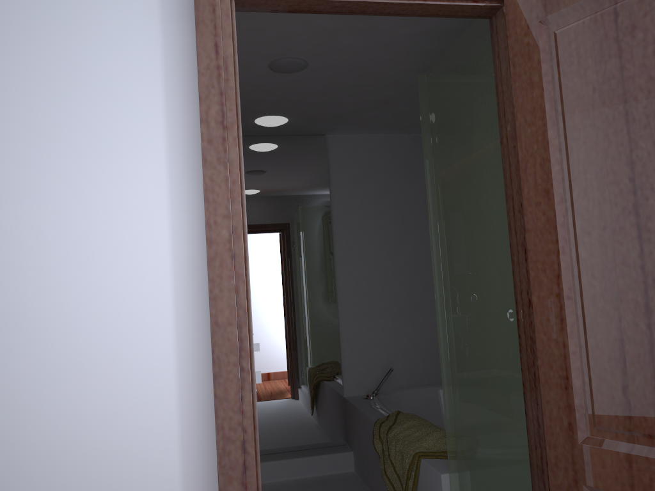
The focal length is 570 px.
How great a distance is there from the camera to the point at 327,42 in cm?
257

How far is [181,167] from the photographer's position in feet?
4.22

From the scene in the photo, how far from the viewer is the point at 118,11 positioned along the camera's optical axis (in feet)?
4.24

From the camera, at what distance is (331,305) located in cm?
399

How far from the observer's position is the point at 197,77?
1.26m

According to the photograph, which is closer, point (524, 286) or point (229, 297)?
point (229, 297)

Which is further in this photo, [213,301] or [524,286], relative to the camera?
[524,286]

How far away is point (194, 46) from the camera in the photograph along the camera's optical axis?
1317 millimetres

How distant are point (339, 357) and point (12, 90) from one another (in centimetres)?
305

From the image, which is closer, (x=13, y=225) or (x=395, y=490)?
(x=13, y=225)

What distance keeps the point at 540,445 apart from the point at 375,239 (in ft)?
9.12

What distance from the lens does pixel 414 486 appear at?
2.51 metres

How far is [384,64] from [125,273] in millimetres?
2042

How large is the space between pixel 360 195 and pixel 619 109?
2954mm

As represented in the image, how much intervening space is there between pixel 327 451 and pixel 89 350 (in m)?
2.89

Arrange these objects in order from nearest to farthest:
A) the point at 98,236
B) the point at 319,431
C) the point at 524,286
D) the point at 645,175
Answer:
the point at 645,175 < the point at 98,236 < the point at 524,286 < the point at 319,431

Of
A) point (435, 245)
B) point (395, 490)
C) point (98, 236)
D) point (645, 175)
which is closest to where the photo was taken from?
point (645, 175)

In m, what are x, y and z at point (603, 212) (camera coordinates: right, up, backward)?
(0.59, 0.07, -1.22)

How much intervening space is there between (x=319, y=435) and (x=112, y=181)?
9.96 ft

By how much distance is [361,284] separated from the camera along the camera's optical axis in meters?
4.06

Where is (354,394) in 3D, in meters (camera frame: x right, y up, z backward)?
(0.19, -1.05, -3.98)

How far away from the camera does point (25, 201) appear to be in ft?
4.00

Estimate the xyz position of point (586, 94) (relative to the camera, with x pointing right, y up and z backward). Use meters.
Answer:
(0.57, 0.33, -1.25)
